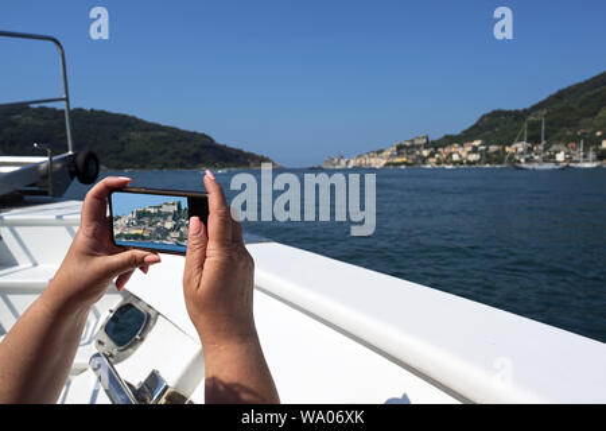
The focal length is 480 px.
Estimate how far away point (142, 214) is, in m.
0.629
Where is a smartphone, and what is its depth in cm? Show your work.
Position in the image: (155, 217)
Opposite edges: (112, 220), (208, 214)
Size in the image = sqrt((208 - 112)**2 + (220 - 214)**2) = 96 px
Actual size ~ 12.5 cm
Depth = focal length * actual size / size in the image = 480 * 12.5 / 96 = 62.5 cm
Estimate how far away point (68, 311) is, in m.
0.616
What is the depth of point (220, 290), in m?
0.544
